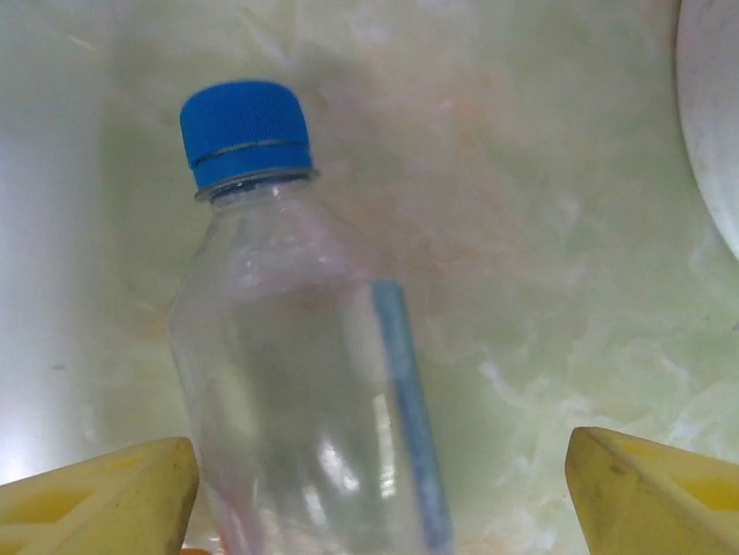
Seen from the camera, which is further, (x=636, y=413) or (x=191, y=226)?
(x=636, y=413)

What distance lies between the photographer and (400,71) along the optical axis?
5.70 inches

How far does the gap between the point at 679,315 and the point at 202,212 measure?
6.70 inches

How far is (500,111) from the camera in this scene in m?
0.150

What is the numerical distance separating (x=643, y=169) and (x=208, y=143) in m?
0.145

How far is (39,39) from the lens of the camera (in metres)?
0.129

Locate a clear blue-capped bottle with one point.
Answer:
(300, 393)

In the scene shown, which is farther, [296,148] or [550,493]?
[550,493]

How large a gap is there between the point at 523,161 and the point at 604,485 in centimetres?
10.5

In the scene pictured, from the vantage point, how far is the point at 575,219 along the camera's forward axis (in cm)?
15.6

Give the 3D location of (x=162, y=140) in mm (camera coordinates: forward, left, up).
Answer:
(135, 64, 42)

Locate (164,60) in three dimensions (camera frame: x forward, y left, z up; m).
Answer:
(0.134, 0.063, 0.066)

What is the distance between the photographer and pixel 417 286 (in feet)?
0.488

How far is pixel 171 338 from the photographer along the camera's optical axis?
135 mm

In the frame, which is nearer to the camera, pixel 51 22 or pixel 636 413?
pixel 51 22

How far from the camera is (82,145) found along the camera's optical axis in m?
0.132

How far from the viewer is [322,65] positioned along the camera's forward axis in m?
0.141
